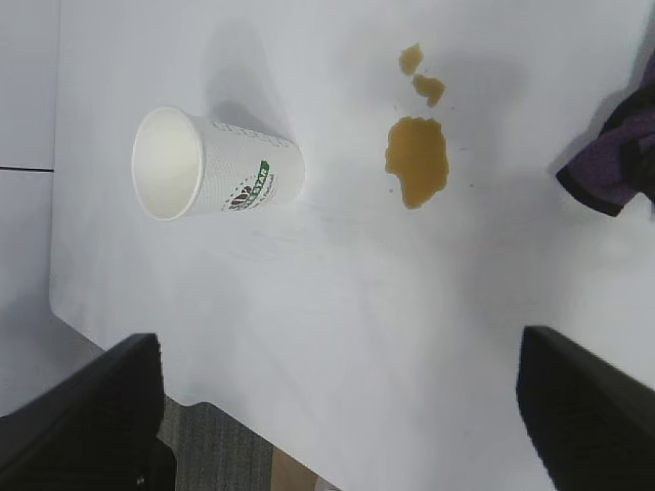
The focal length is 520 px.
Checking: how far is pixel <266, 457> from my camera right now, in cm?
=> Approximately 153.6 cm.
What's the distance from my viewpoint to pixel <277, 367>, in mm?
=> Roughly 452 mm.
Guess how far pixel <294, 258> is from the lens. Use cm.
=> I'd estimate 44.0 cm.
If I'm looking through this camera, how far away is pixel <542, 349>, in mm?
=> Somewhere near 101 mm.
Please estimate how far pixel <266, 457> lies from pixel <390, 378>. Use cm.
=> That's roughly 130.1 cm.
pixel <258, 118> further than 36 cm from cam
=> yes
